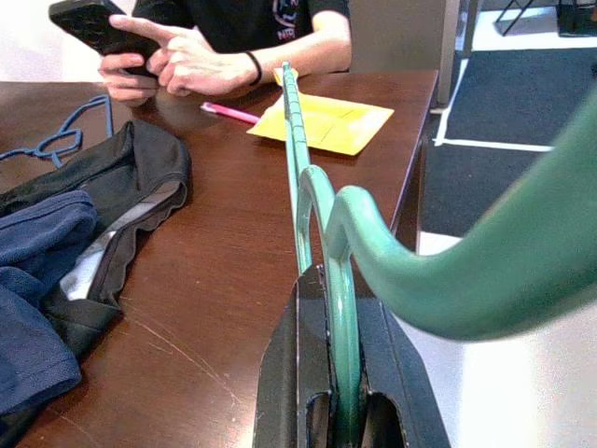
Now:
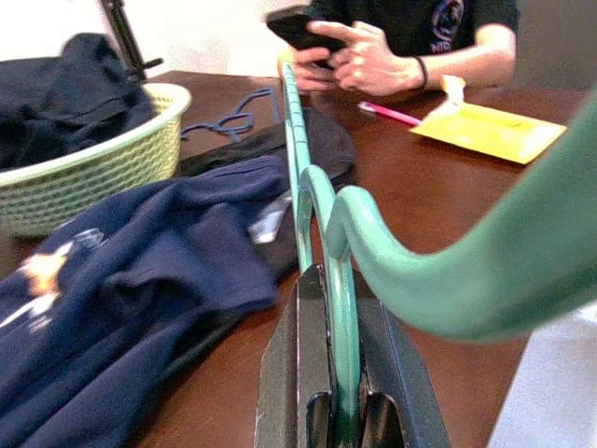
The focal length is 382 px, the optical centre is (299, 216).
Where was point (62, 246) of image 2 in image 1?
out of view
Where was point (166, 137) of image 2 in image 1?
out of view
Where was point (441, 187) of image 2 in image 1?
[265, 201]
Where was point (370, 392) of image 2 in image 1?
on the gripper
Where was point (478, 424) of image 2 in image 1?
out of view
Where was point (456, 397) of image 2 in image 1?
out of view
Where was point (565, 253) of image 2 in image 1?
on the gripper
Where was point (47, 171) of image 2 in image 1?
out of view
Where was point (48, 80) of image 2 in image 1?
out of view
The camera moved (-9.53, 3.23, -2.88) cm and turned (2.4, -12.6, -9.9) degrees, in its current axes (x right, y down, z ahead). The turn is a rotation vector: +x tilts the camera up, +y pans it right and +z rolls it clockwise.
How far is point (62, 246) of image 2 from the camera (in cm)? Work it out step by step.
In image 1: out of view, so can't triangulate
Estimated depth ≈ 27.0 cm
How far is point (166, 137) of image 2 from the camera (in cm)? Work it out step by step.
In image 1: out of view, so can't triangulate
Estimated depth ≈ 41.3 cm
